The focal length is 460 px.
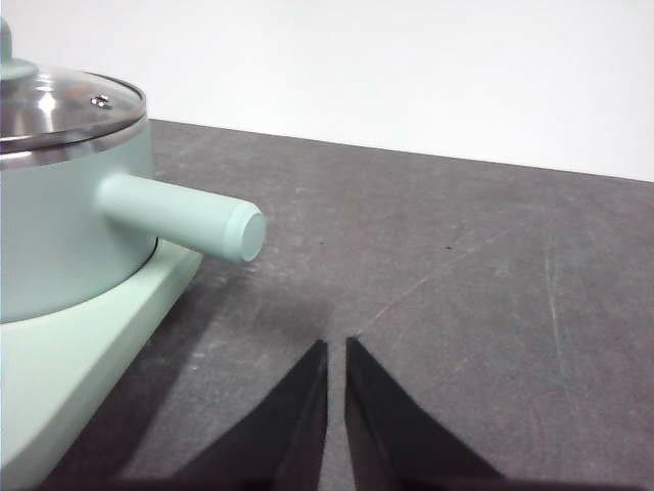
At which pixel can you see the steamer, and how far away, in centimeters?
[61,235], 22.8 centimeters

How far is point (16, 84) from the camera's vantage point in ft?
0.776

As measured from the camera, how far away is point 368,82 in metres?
0.683

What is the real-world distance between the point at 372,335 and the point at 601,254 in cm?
29.3

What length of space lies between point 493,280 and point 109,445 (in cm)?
32.2

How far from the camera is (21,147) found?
0.201 metres

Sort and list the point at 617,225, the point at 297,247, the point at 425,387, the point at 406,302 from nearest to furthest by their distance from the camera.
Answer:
the point at 425,387 → the point at 406,302 → the point at 297,247 → the point at 617,225

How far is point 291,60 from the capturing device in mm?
684

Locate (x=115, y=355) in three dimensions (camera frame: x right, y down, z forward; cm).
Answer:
(-11.0, 5.6, 23.3)

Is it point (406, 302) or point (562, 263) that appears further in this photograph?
point (562, 263)

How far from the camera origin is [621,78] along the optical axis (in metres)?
0.636

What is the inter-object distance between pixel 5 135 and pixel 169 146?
18.04 inches

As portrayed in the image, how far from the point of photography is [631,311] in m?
0.394

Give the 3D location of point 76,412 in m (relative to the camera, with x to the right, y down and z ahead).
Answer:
(-0.114, 0.075, 0.204)

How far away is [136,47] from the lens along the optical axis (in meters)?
0.705

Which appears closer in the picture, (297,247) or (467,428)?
(467,428)

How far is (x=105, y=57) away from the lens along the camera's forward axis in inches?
28.24

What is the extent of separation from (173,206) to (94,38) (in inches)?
24.97
